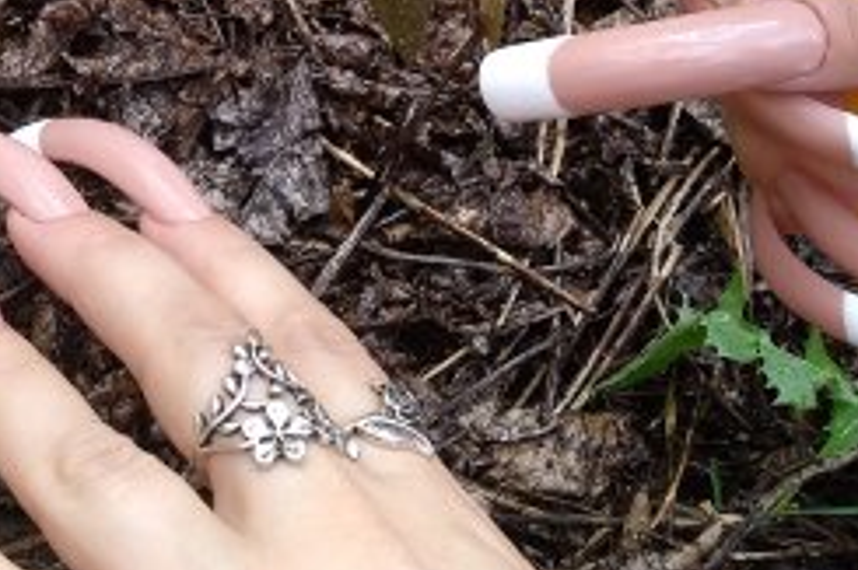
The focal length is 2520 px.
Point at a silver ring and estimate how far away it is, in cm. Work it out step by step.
Location: (264, 410)
Opposite edges: (218, 386), (351, 452)
Span in pixels = √((351 - 218)² + (452 - 386)²) = 148 px
Actual span ≈ 2.3 cm
Distance from the camera = focal length × actual span / span in pixels = 2520 × 2.3 / 148 = 39.2 cm
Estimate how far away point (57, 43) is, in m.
0.594
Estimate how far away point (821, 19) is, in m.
0.403
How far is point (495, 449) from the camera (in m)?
0.588
